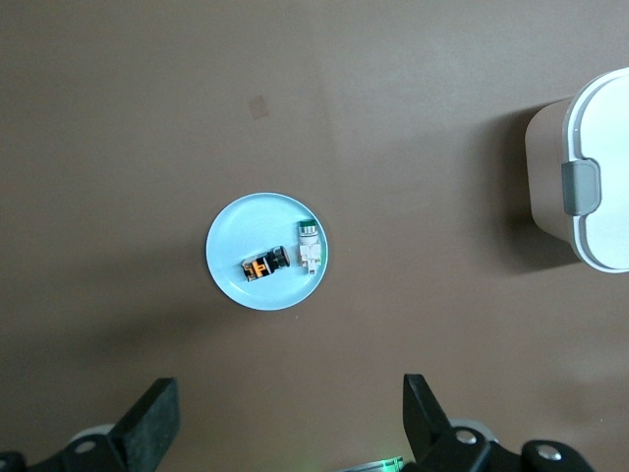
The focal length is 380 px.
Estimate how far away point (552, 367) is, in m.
0.661
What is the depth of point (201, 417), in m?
0.659
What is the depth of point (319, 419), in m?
0.668
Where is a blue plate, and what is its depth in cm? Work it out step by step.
Location: (257, 223)
Opposite edges: (206, 251), (327, 251)
Size in the image = 327 − 206 = 121 px
Actual size ≈ 18.5 cm
Depth = focal length × actual size / size in the image = 380 × 18.5 / 121 = 58.1 cm
